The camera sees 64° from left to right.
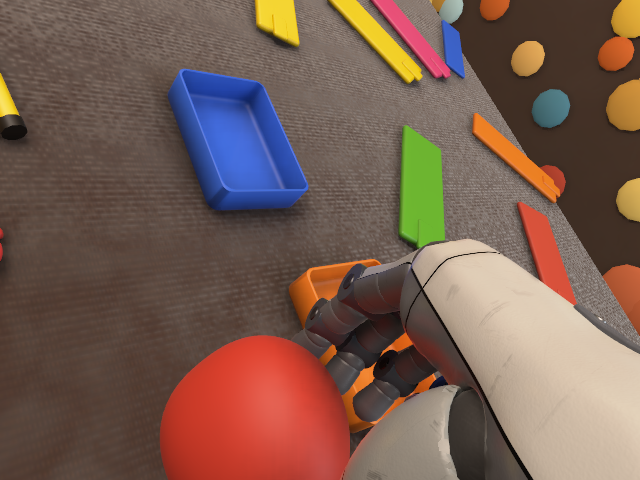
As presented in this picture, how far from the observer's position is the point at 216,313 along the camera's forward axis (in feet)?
1.350

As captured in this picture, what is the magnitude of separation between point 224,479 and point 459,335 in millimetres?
92

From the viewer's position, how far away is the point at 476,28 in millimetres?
1393

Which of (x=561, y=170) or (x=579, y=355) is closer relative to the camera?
(x=579, y=355)

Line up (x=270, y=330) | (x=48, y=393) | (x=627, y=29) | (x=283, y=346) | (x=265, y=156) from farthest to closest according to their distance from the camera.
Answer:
(x=627, y=29) → (x=265, y=156) → (x=270, y=330) → (x=48, y=393) → (x=283, y=346)

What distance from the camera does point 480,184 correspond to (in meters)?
0.811

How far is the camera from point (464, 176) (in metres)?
0.792

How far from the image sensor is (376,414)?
20.4cm

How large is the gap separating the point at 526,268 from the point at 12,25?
2.267 feet

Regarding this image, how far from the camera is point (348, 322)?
188 mm

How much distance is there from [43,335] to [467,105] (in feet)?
2.705

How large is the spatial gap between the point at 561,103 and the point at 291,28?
0.832 metres

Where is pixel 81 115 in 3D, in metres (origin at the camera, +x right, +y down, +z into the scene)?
(-0.201, -0.105, 0.432)

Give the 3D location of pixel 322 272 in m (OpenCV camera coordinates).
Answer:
(0.002, 0.030, 0.467)

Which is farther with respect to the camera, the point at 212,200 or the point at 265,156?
the point at 265,156

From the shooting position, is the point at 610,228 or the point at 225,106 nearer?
the point at 225,106

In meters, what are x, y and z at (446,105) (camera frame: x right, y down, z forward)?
(0.220, -0.234, 0.890)

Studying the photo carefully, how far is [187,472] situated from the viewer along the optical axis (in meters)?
0.161

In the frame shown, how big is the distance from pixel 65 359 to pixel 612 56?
1.259 meters

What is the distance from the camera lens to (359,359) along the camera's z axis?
0.675 ft

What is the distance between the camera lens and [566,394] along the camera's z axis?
0.254 ft

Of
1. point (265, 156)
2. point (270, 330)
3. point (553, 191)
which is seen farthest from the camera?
point (553, 191)

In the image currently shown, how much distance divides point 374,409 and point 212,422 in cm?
7.1
